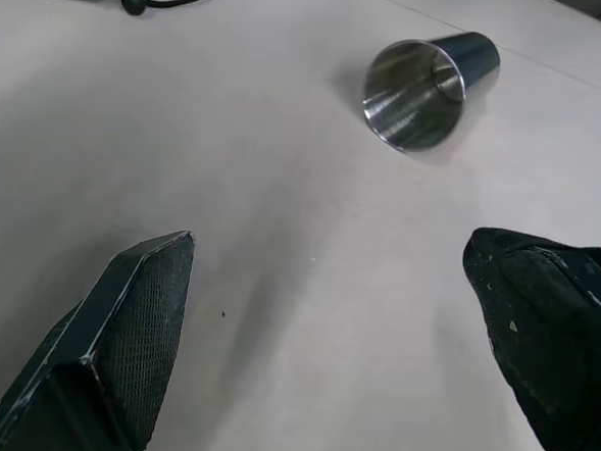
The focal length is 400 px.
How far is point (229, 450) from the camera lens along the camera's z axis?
0.417 ft

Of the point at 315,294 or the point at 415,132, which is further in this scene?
the point at 415,132

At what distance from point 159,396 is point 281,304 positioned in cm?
8.5

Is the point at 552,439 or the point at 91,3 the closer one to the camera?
the point at 552,439

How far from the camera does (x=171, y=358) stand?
8.3 centimetres

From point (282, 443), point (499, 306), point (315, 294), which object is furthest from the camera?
point (315, 294)

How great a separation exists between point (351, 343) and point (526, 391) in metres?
0.085

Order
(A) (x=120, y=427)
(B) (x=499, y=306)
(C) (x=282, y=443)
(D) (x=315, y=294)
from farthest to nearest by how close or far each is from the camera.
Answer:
(D) (x=315, y=294), (C) (x=282, y=443), (B) (x=499, y=306), (A) (x=120, y=427)

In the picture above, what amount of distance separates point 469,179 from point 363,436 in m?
0.156

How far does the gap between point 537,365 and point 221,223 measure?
0.129 meters

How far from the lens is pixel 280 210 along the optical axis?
18.4 centimetres

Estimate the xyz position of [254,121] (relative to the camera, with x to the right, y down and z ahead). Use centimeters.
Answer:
(-2.5, -5.6, 21.5)

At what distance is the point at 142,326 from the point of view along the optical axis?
0.069 m

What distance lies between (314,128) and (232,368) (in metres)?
0.139

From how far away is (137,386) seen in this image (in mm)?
67

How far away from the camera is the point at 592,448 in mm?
62

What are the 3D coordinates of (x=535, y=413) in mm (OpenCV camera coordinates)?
(42, 34, 73)

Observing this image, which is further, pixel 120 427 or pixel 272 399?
pixel 272 399

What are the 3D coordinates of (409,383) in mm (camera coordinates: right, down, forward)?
(40, 58, 149)

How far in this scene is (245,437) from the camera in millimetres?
130

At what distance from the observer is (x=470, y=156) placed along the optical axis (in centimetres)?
24.4

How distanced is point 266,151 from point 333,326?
0.095 meters

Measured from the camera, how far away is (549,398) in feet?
0.225
